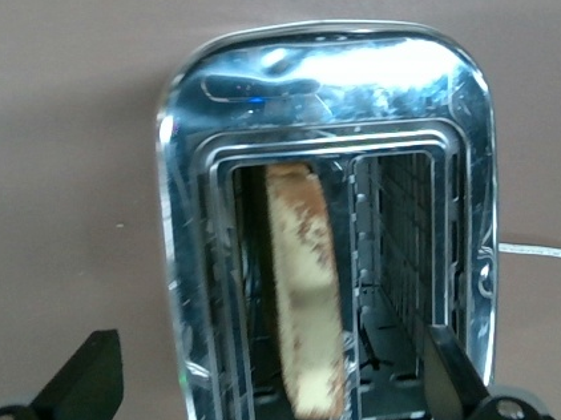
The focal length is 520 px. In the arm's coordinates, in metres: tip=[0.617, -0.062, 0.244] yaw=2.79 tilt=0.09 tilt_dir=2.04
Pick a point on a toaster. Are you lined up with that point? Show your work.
Toaster: pixel (376, 106)
Where the gripper would land: (271, 259)
Error right in the picture ≈ 0.046 m
Error up in the picture ≈ 0.066 m
Picture right, in the arm's axes = (cos(yaw), sin(yaw)) = (cos(2.79), sin(2.79)) = (-0.939, 0.344)
Picture up, in the arm's axes = (-sin(yaw), cos(yaw)) = (-0.344, -0.939)
Move = error right · picture right + error up · picture up = 0.046 · (-0.939, 0.344) + 0.066 · (-0.344, -0.939) = (-0.066, -0.046) m
Target = tip + move = (0.617, -0.062) + (-0.066, -0.046) = (0.551, -0.108) m
Distance to move = √((-0.066)² + (-0.046)²) = 0.080 m
Lined up (within 0.02 m)? 0.080 ≥ 0.02, so no
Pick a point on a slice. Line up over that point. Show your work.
Slice: pixel (302, 243)
Where the gripper would land: (271, 259)
Error right in the picture ≈ 0.014 m
Error up in the picture ≈ 0.009 m
Picture right, in the arm's axes = (cos(yaw), sin(yaw)) = (cos(2.79), sin(2.79)) = (-0.939, 0.344)
Picture up, in the arm's axes = (-sin(yaw), cos(yaw)) = (-0.344, -0.939)
Move = error right · picture right + error up · picture up = 0.014 · (-0.939, 0.344) + 0.009 · (-0.344, -0.939) = (-0.016, -0.004) m
Target = tip + move = (0.617, -0.062) + (-0.016, -0.004) = (0.601, -0.066) m
Distance to move = √((-0.016)² + (-0.004)²) = 0.016 m
Already lined up (within 0.02 m)? 0.016 < 0.02, so yes
